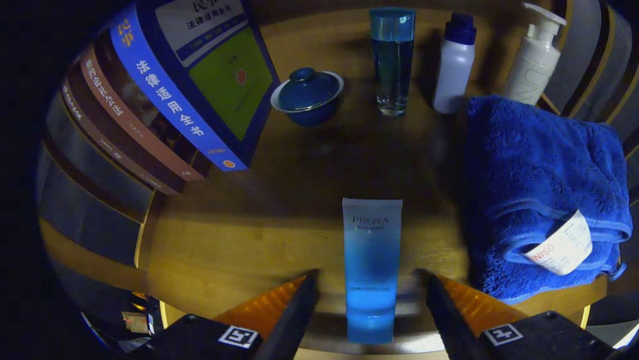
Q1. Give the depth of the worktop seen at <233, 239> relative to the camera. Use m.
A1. 0.203

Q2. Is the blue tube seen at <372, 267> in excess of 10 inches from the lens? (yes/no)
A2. no

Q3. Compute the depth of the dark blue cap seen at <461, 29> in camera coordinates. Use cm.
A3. 12.3

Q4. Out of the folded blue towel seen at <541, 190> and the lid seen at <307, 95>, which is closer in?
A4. folded blue towel

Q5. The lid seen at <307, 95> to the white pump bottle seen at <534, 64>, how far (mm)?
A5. 228

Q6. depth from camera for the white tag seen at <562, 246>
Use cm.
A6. 6.4

